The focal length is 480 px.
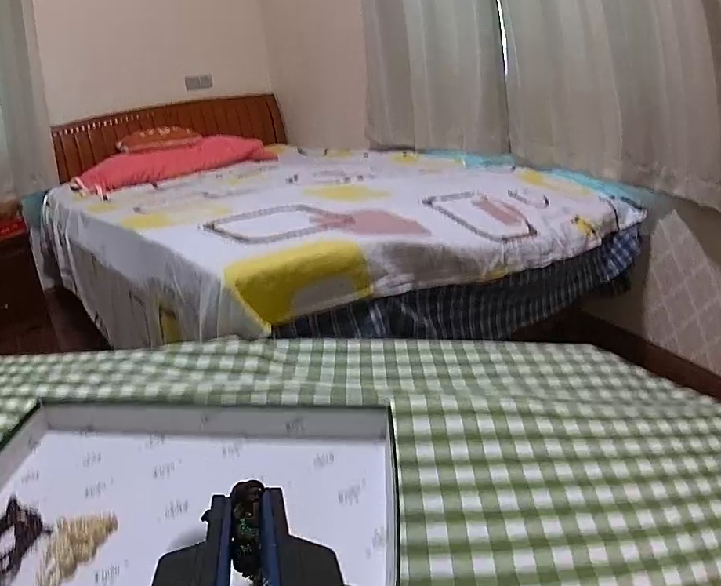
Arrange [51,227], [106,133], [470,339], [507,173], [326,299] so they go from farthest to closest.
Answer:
[106,133] > [51,227] > [507,173] > [470,339] > [326,299]

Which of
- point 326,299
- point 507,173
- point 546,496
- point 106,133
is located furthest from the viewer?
point 106,133

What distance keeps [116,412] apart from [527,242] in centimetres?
90.3

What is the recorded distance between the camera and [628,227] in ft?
4.42

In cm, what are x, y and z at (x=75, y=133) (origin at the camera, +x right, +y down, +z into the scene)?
(-140.3, -91.2, 210.6)

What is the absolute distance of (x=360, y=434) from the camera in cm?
37.7

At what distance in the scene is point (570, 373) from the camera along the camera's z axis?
20.76 inches

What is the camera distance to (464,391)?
47.1cm

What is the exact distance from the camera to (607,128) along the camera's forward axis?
54.32 inches

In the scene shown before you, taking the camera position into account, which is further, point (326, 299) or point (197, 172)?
point (197, 172)

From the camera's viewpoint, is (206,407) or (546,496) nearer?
(546,496)

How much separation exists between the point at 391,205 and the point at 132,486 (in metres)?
0.83

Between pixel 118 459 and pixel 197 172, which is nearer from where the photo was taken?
pixel 118 459

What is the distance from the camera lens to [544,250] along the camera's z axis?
3.473 feet

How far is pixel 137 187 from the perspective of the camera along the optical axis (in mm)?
1793

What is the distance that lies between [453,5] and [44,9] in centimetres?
202.6

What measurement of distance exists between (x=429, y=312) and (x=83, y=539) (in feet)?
2.18

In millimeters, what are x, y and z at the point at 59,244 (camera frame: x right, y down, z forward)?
(-1240, -258, 1739)

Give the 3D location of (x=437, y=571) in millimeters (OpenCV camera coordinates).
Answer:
(56, 166, 260)

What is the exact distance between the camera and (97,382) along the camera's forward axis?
464 mm

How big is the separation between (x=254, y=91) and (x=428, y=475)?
2939 mm

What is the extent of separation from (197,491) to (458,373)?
0.32m

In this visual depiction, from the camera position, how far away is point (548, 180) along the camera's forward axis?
1521mm
